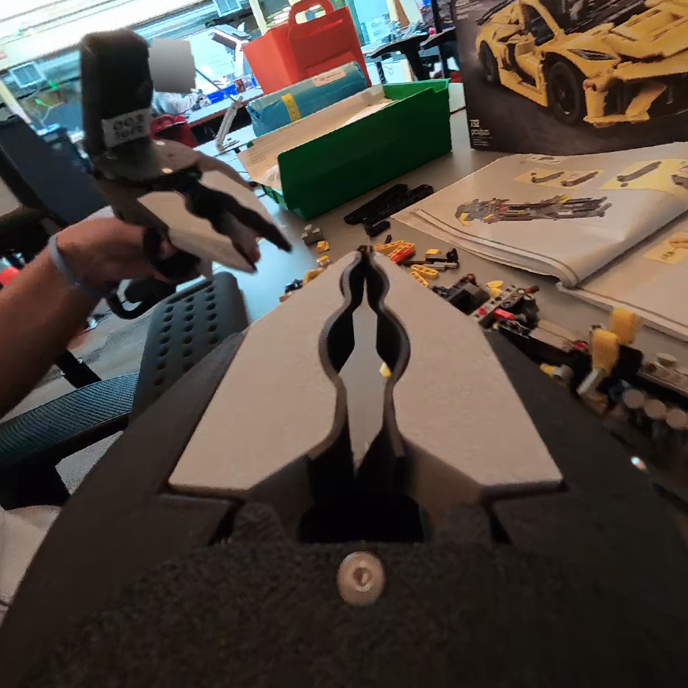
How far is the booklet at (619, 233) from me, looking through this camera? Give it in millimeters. ~286 mm
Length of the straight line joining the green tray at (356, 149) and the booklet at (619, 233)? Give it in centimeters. ~36.9 cm
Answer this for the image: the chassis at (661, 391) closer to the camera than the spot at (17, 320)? yes
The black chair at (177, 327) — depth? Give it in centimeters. ~40.7 cm
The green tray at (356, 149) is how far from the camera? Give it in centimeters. ~54.0 cm
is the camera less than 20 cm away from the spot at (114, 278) no
